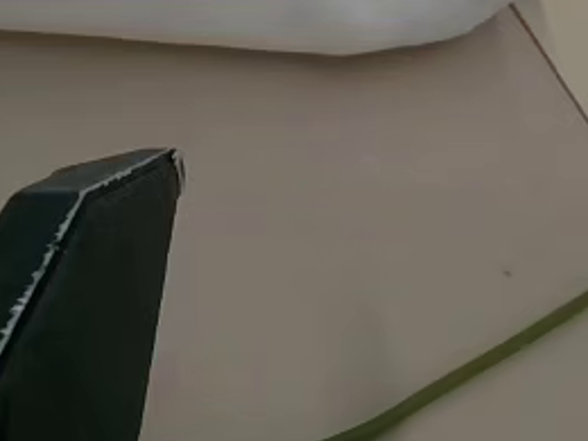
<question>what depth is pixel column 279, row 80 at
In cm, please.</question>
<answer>24.6 centimetres</answer>
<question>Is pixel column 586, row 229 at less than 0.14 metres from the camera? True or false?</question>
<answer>false</answer>
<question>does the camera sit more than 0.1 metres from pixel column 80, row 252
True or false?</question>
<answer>false</answer>
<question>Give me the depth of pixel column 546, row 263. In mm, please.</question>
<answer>271 millimetres</answer>
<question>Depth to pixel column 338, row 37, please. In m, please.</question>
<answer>0.232 metres</answer>
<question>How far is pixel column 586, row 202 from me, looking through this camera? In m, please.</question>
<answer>0.295 metres</answer>
